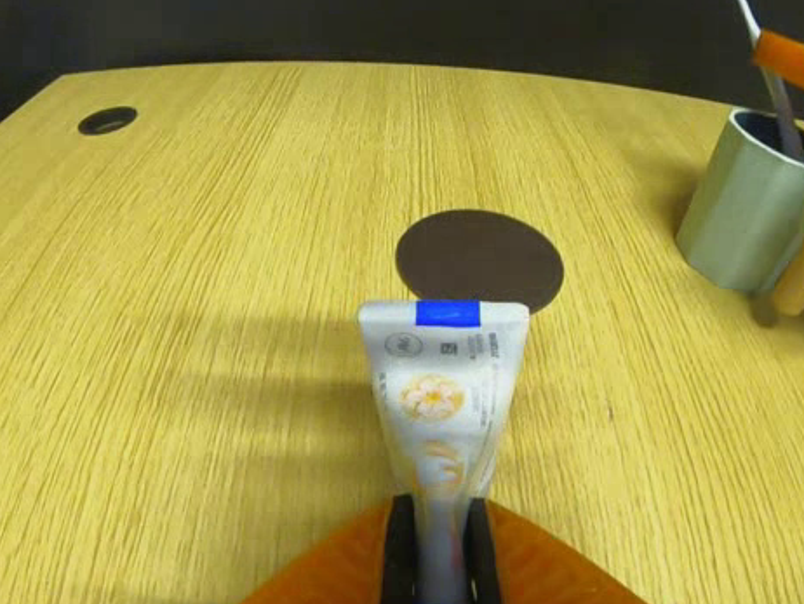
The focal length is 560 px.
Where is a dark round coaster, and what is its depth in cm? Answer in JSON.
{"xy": [481, 260], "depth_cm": 33.5}
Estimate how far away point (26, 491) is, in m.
0.180
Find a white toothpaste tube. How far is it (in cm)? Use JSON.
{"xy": [442, 387], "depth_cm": 14.7}
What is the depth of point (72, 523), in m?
0.174
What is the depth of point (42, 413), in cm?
21.2
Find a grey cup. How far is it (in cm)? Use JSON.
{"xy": [756, 201], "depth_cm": 29.4}
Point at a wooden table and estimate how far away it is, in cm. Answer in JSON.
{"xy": [56, 395], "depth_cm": 22.2}
